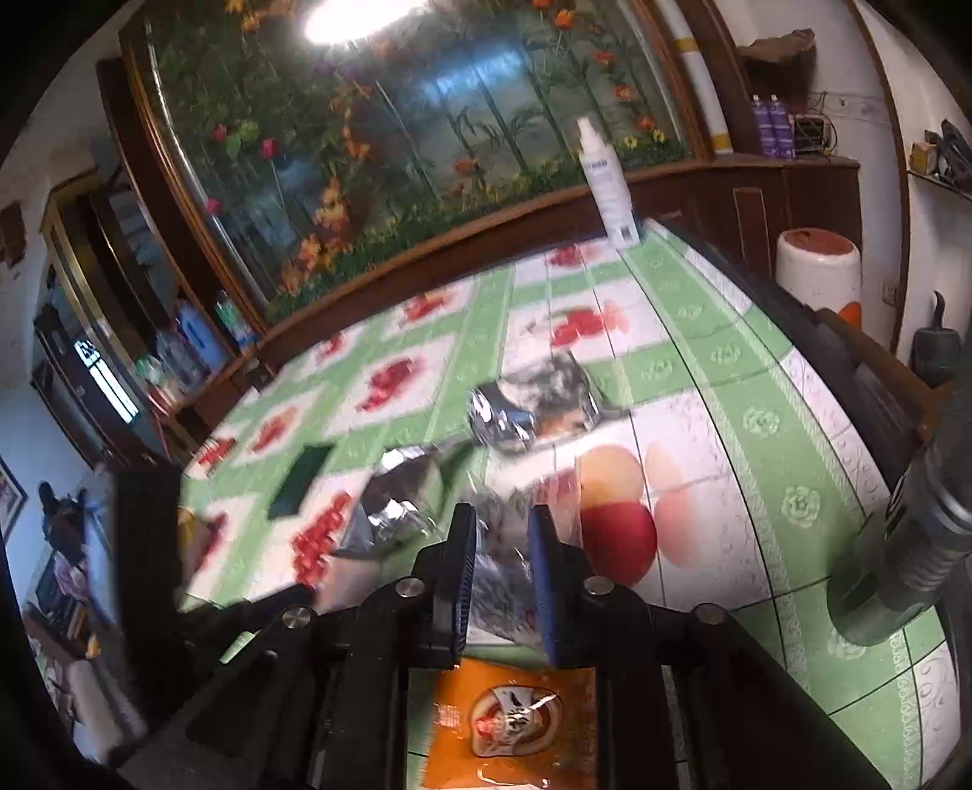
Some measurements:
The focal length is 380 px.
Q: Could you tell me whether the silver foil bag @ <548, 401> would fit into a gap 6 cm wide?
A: Nope
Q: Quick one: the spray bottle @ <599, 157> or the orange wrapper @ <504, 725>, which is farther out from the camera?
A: The spray bottle
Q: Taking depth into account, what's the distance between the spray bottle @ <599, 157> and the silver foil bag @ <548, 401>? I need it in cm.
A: Roughly 32.8 cm
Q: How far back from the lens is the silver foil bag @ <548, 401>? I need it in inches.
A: Roughly 8.6 in
